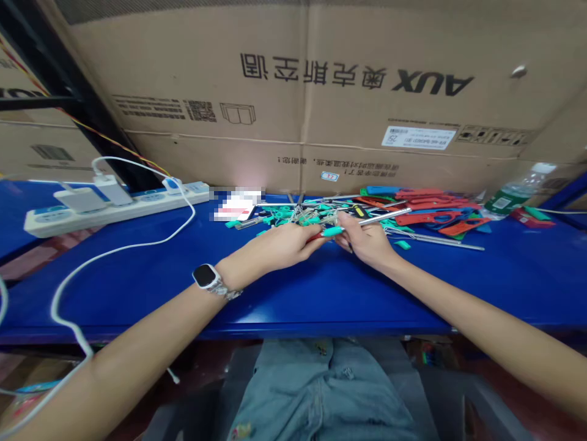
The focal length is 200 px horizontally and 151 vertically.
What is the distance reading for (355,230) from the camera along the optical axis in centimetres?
25.8

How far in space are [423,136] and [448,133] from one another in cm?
5.0

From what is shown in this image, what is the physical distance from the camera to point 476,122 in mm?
339

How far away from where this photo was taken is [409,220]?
0.408 meters

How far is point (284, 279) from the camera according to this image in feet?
1.005

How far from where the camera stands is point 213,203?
20.53 inches

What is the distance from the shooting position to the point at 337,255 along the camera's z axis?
31.4cm

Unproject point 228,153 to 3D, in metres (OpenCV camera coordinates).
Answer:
(-0.139, -0.194, 0.458)

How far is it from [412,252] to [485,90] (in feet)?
1.343

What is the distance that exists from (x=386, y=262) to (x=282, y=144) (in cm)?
37.2

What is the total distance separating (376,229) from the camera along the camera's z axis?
26.6 centimetres

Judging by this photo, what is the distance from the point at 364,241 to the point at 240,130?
37.2cm

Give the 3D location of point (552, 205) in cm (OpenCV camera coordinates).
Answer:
(75.8, -5.7, 47.1)

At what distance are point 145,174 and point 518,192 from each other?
899 mm

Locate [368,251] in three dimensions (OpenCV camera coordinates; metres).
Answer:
(0.103, 0.056, 0.256)

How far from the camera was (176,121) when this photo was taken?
41.5 cm

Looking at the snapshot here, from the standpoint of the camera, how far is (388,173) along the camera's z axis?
17.96 inches
